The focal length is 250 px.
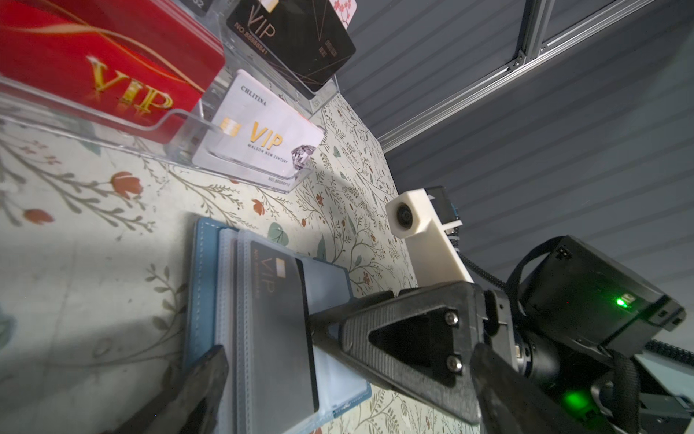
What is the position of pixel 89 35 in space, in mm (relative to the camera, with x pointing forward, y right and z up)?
(85, -88, 58)

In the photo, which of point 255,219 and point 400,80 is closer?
point 255,219

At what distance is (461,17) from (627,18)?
1.463 feet

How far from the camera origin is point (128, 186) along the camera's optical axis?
0.11 m

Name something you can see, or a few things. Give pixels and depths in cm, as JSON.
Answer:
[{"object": "card holder", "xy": [201, 286], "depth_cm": 11.4}]

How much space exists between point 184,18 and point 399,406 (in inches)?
12.62

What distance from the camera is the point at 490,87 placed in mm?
704

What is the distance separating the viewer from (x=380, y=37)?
0.51 metres

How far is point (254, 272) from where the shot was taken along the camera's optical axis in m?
0.14

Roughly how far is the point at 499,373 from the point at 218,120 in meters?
0.16

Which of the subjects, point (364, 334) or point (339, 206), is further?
point (339, 206)

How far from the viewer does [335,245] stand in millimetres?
263

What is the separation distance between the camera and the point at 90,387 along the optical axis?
0.08 meters

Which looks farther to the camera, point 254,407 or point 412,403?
point 412,403

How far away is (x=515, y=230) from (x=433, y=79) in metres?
0.43

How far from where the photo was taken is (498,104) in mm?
698

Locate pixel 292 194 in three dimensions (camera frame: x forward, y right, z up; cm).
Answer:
(22.6, -4.9, 1.9)

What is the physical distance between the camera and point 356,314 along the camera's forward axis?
132 millimetres
